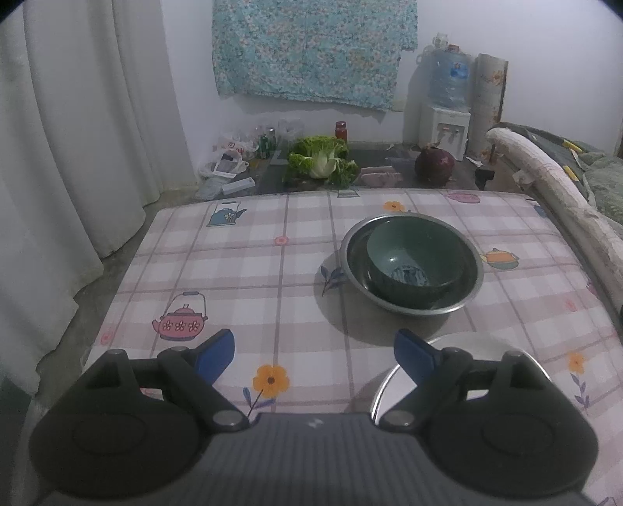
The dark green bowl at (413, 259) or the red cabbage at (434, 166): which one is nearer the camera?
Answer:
The dark green bowl.
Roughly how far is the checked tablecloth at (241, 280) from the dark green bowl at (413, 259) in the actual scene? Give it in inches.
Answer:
8.8 inches.
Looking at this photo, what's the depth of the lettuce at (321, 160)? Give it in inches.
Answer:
24.5 inches.
